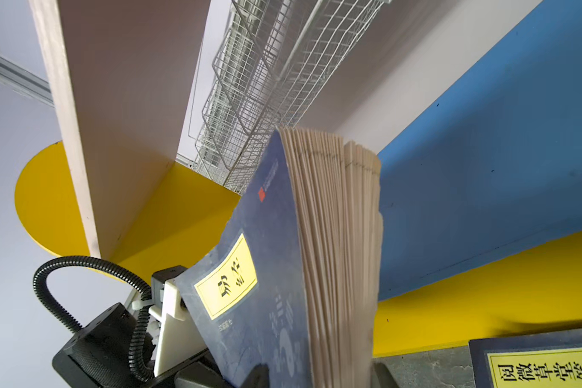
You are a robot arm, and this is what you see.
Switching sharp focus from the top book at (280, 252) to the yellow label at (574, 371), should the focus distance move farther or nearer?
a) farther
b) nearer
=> a
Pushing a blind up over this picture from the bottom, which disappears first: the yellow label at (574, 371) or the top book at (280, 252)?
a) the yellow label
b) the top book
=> a
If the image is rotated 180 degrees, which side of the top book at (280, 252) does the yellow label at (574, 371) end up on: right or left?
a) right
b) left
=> b
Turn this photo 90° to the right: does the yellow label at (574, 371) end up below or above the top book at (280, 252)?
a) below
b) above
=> a
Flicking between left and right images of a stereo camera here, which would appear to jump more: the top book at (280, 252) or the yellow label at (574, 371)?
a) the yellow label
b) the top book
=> b
